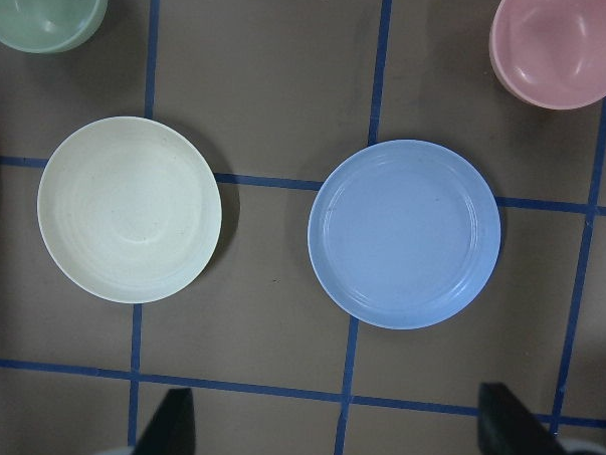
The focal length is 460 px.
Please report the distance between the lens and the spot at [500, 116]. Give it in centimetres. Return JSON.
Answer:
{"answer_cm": 49.2}
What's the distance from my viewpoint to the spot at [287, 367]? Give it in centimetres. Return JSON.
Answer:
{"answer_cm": 53.6}
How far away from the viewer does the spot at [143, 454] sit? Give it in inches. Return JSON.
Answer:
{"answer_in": 4.4}
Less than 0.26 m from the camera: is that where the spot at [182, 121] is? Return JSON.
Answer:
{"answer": false}
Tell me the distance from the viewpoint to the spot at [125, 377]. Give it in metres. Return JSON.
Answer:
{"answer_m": 0.546}
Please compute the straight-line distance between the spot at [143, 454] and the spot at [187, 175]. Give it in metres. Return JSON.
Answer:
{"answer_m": 0.416}
